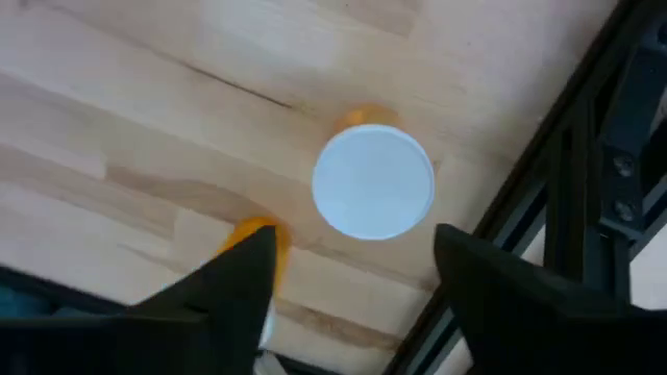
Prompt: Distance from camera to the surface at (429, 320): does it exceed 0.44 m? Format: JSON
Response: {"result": false}

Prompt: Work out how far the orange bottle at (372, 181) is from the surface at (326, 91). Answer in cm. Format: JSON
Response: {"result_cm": 7.2}

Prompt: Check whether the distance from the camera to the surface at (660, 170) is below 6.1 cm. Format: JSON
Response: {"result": false}

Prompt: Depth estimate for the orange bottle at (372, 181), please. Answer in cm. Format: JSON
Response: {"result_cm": 12.7}

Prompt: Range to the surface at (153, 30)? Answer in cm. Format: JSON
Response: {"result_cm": 17.4}

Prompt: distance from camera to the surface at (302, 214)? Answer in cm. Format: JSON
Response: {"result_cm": 21.1}

